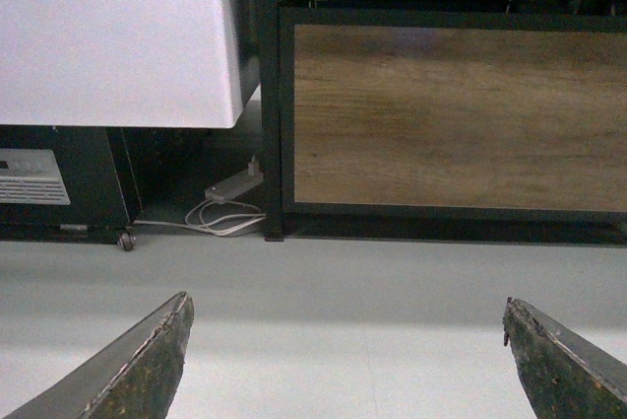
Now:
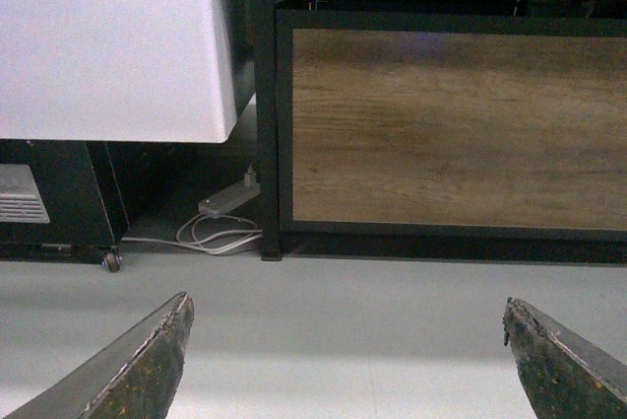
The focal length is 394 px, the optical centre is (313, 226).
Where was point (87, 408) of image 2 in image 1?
on the gripper
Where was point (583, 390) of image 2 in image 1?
on the gripper
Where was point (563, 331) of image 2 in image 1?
on the gripper
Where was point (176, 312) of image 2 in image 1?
on the gripper
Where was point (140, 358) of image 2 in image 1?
on the gripper
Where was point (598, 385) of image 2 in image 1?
on the gripper
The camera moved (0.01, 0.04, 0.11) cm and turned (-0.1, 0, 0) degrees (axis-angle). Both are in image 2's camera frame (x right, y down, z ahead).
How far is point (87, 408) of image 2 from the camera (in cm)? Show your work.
In image 1: it moves with the camera, so can't triangulate
Depth ≈ 6.2 cm
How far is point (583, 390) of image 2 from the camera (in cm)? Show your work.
In image 1: it moves with the camera, so can't triangulate
Depth ≈ 7.4 cm
